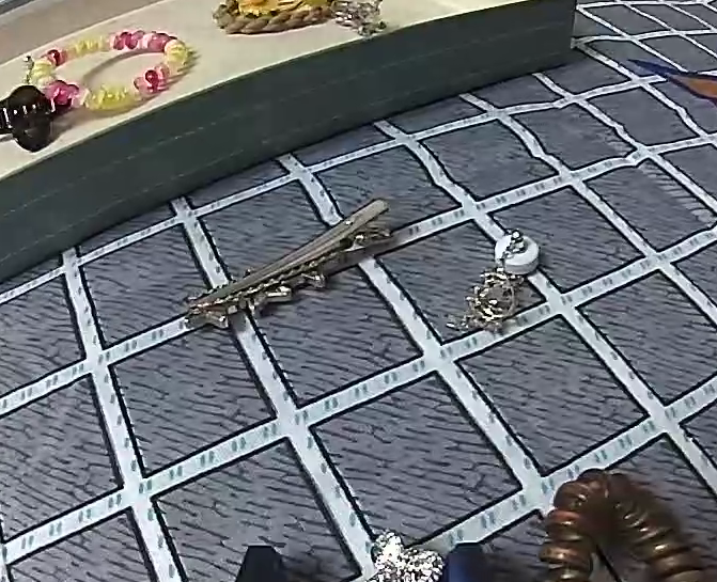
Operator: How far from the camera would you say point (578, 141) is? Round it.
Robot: Roughly 9 in
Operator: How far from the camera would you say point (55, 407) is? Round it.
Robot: Roughly 6 in
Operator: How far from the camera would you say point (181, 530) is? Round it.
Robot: Roughly 5 in
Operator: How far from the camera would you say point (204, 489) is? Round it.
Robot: Roughly 5 in
